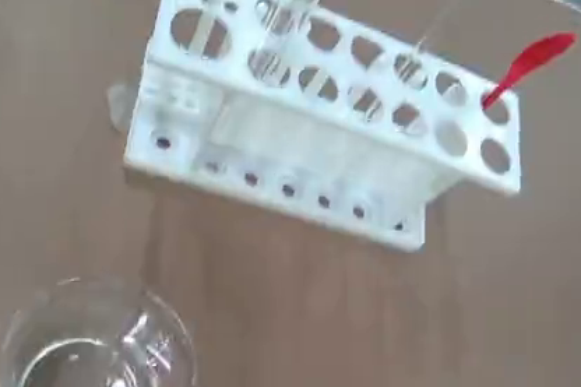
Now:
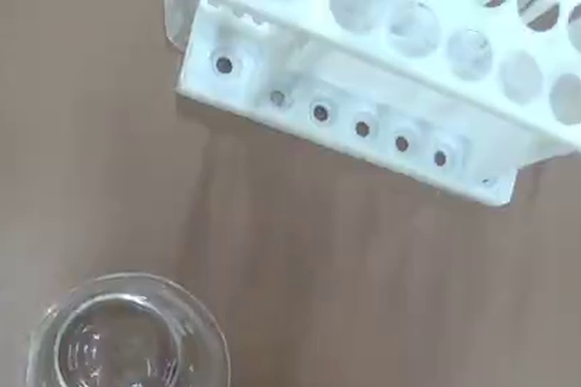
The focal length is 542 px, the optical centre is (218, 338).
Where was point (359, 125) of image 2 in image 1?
[285, 187]
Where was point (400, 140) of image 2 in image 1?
[322, 199]
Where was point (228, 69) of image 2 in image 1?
[167, 146]
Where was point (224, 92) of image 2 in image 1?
[164, 162]
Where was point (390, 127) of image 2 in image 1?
[312, 189]
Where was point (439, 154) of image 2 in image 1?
[357, 209]
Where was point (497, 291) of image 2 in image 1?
[430, 323]
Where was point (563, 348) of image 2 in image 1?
[499, 372]
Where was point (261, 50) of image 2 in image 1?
[194, 129]
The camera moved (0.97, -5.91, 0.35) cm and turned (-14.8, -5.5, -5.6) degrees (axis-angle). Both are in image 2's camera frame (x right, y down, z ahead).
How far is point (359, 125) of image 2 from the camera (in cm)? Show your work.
Same point in image 1: (285, 187)
Lens distortion: small
Corrected for the turn = (285, 187) rotated by (14.8, 5.5, 5.6) degrees = (374, 27)
Shift in y = 27 - 125 = -98 px
Pixels from centre = 27 - 338 = -311 px
Depth = (focal length · move down - pixels from centre · move ahead) / shift = (542 · (-5.91) - (-311) · 0.35) / (-98) = (-3203.22 - (-108.85)) / (-98) = -3094.37 / (-98) = 31.6 cm
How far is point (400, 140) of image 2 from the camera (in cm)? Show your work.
Same point in image 1: (322, 199)
Lens distortion: small
Corrected for the turn = (322, 199) rotated by (14.8, 5.5, 5.6) degrees = (414, 45)
Shift in y = 45 - 140 = -95 px
Pixels from centre = 45 - 338 = -293 px
Depth = (focal length · move down - pixels from centre · move ahead) / shift = (542 · (-5.91) - (-293) · 0.35) / (-95) = (-3203.22 - (-102.55)) / (-95) = -3100.67 / (-95) = 32.6 cm
